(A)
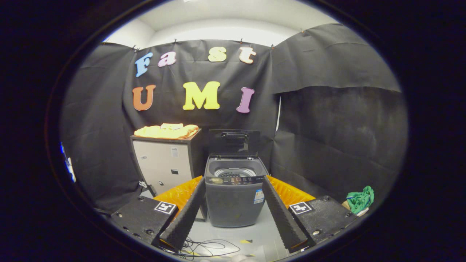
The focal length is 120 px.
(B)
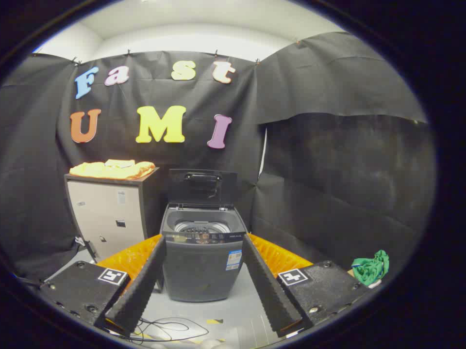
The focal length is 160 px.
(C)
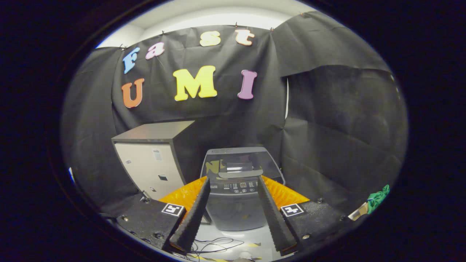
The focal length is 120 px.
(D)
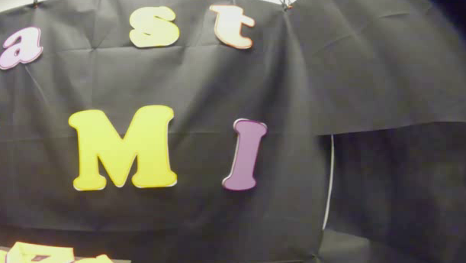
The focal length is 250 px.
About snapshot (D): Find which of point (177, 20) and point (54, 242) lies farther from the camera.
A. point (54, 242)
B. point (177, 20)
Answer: B
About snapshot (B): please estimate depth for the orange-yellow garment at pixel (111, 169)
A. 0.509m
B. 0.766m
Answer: A
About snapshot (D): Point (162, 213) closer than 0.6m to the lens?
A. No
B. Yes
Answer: A
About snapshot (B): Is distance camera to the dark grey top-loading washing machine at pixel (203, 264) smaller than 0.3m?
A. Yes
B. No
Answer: B
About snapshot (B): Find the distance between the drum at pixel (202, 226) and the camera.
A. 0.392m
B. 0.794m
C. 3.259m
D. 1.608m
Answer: B
